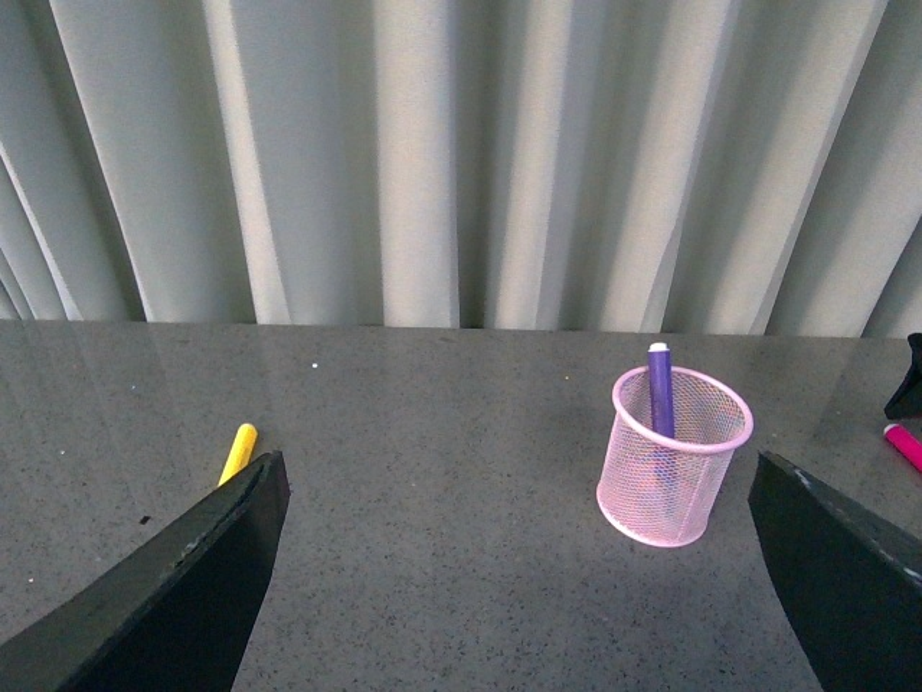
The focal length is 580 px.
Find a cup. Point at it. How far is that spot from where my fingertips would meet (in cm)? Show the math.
Where the fingertips would meet: pixel (511, 476), depth ≈ 10.2 cm
Cup: pixel (679, 463), depth ≈ 35.6 cm
Forward = object depth − fingertip depth = 35.6 − 10.2 = 25.4 cm
Right of the fingertips ≈ 12.7 cm
Down from the fingertips ≈ 4.6 cm
Straight-line distance = √(forward² + right² + down²) = √(25.4² + 12.7² + 4.6²) = 28.8 cm
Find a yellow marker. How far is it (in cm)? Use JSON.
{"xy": [236, 451], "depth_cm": 45.3}
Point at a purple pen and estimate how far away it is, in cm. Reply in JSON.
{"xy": [659, 389], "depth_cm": 40.2}
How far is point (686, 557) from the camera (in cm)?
39.2
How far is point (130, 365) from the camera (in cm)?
57.5
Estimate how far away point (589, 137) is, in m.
0.579
